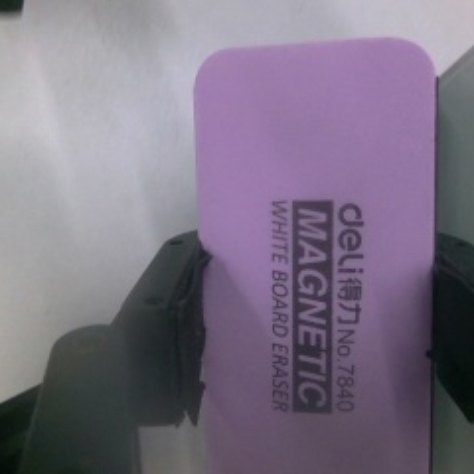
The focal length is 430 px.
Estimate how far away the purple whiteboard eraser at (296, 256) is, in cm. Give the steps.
Real size ≈ 4.1 cm
Endpoints: (212, 256), (431, 256)
Size in pixels = 431 − 212 = 219 px
Depth = focal length × real size ÷ size in pixels = 430 × 4.1 ÷ 219 = 8.1 cm
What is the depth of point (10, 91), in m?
0.16
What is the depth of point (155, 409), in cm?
7.0
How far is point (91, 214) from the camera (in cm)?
14.8
